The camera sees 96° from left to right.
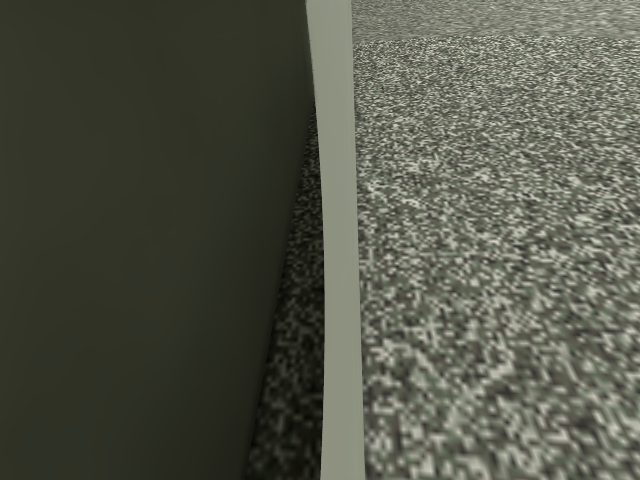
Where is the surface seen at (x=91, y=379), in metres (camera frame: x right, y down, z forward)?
(-0.172, 0.105, 0.216)

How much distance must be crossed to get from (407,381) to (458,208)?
20.16 inches

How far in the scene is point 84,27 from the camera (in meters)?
0.219

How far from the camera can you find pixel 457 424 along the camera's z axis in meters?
0.495

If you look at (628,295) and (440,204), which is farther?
(440,204)

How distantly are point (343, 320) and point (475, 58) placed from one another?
195.9 cm

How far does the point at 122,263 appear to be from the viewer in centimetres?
24.7

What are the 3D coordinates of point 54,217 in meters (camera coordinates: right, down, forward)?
(-0.179, -0.015, 0.193)

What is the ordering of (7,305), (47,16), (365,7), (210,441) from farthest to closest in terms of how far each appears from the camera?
(365,7) > (210,441) > (47,16) > (7,305)

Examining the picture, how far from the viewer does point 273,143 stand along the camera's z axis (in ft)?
2.334

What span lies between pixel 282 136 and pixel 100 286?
2.180 ft

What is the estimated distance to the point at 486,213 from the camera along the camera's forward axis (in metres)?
0.802

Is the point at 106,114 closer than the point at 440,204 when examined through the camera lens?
Yes

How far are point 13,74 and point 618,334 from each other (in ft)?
2.954

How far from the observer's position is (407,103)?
1.286m

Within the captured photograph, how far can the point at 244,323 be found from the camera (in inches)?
19.72

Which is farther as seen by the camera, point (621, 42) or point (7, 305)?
point (621, 42)

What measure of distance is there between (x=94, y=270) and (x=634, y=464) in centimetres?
75.5

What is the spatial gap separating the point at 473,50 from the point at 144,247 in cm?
198.7

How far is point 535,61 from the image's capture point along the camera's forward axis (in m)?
1.410

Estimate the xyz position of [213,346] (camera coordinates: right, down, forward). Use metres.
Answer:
(-0.146, 0.146, 0.394)

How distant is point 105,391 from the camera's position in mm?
227

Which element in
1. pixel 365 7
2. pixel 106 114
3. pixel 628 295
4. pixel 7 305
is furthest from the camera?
pixel 365 7
